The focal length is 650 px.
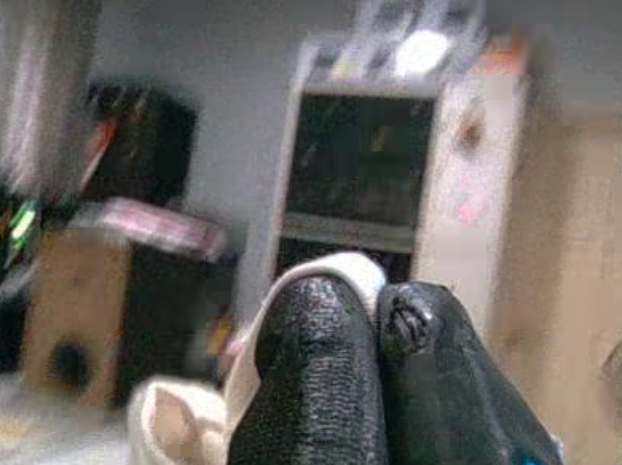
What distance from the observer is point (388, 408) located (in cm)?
7.2

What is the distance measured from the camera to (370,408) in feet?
0.216

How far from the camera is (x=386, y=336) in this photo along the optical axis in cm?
8.1

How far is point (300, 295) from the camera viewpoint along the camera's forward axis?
0.273 ft

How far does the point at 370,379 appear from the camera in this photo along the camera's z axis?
0.070m

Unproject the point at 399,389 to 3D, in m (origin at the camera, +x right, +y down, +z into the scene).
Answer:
(0.010, 0.018, 0.072)

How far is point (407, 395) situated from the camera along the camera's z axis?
2.75 inches

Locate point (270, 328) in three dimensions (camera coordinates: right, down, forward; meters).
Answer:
(-0.005, 0.012, 0.081)

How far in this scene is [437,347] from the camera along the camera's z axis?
2.93 inches

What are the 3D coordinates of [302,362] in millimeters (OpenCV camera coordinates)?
(-1, 14, 69)

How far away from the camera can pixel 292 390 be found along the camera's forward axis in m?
0.066

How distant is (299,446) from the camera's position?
0.196 ft
